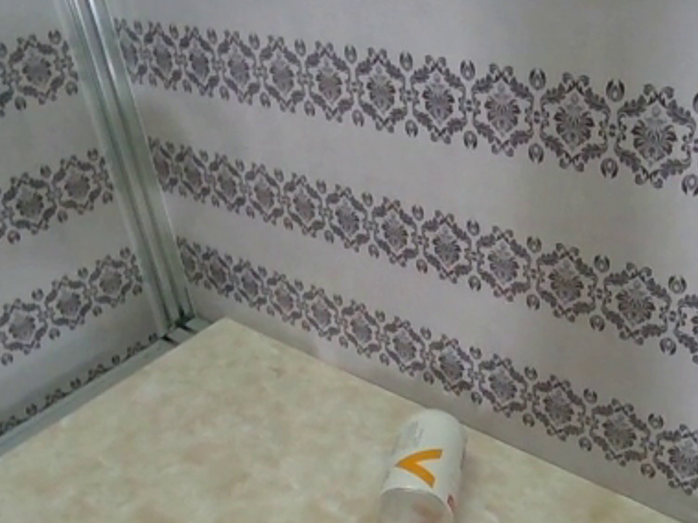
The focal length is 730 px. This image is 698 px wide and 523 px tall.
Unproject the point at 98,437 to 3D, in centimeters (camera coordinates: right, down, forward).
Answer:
(-26.7, 19.0, 79.9)

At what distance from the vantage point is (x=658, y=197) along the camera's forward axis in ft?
1.609

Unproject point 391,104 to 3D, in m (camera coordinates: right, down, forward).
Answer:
(0.037, -0.132, 0.622)

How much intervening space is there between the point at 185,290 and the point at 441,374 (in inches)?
16.80

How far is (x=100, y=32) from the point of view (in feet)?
2.772

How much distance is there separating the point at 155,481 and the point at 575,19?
56.8 cm

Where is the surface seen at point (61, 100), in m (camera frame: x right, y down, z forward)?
(-0.316, -0.178, 0.855)

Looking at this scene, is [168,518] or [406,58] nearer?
[406,58]

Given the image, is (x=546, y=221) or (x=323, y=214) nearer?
(x=546, y=221)

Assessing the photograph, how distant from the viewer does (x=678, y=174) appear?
47.3cm

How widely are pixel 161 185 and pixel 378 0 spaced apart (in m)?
0.445

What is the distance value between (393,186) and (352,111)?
75 millimetres

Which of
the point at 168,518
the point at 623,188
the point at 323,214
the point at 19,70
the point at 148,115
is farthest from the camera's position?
the point at 148,115

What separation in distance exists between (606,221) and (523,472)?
272mm

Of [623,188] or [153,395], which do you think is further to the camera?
[153,395]

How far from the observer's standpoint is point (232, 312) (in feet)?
3.141

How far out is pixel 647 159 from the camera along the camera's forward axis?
0.485 meters

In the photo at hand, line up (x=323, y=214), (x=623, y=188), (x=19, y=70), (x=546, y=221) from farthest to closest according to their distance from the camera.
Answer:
(x=19, y=70) → (x=323, y=214) → (x=546, y=221) → (x=623, y=188)

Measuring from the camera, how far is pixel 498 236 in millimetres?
604

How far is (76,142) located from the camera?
87.9 centimetres

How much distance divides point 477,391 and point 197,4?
46.4 centimetres

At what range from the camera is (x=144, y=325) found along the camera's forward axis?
1010 millimetres

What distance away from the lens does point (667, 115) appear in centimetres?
46.2
